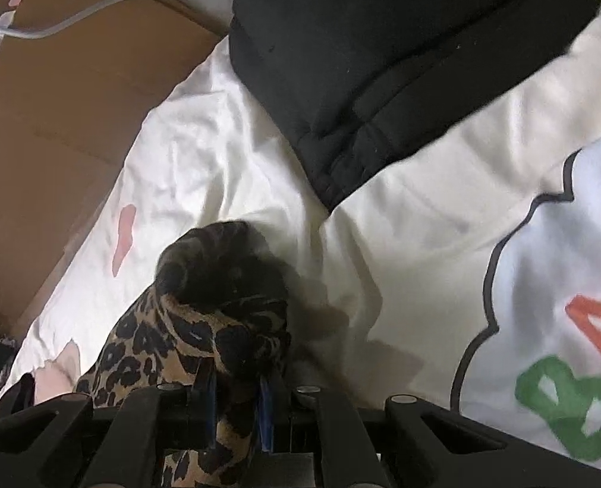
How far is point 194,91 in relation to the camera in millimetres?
390

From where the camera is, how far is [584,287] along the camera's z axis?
0.456 ft

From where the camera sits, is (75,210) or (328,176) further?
(75,210)

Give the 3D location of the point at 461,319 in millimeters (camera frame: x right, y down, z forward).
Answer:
(65, 29, 168)

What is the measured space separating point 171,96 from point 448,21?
29.5 centimetres

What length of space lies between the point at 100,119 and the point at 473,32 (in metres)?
0.44

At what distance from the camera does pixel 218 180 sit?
1.088 feet

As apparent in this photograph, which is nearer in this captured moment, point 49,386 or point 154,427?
point 154,427

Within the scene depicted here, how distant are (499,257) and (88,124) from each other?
0.48m

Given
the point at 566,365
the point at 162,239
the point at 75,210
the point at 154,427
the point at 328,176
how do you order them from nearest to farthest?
the point at 154,427 < the point at 566,365 < the point at 328,176 < the point at 162,239 < the point at 75,210

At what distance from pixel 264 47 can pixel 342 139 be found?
106 millimetres

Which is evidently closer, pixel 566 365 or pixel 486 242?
pixel 566 365

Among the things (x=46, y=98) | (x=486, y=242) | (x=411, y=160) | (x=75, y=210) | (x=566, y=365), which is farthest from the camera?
(x=75, y=210)

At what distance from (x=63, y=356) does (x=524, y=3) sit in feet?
1.78

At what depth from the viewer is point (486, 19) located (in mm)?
175

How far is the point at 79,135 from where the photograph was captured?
0.49 meters

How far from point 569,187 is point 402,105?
0.282ft

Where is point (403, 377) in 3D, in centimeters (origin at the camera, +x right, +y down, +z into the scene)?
(4.4, 5.4, 17.6)

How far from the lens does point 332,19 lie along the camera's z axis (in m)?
0.23

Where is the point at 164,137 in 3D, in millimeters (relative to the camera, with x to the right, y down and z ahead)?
(-126, -102, 399)

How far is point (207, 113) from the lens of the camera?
0.37 metres

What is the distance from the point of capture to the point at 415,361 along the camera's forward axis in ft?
0.57

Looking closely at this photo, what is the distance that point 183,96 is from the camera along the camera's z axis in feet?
1.28
